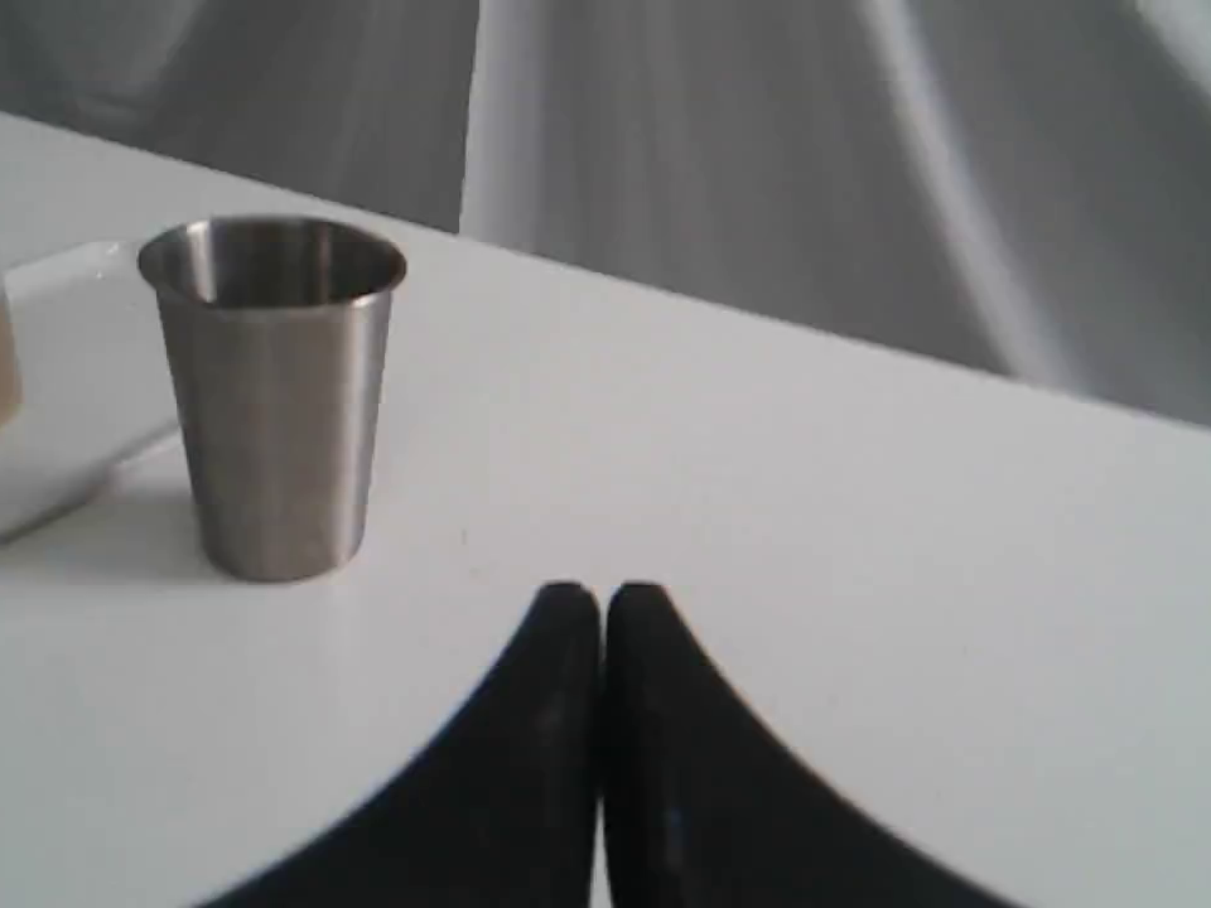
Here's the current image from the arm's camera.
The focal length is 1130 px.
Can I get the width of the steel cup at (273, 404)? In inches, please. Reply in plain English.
Looks like 2.8 in.
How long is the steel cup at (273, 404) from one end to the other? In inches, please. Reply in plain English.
I'd guess 5.4 in.
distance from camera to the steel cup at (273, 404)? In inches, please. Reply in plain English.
It's roughly 14.9 in from the lens.
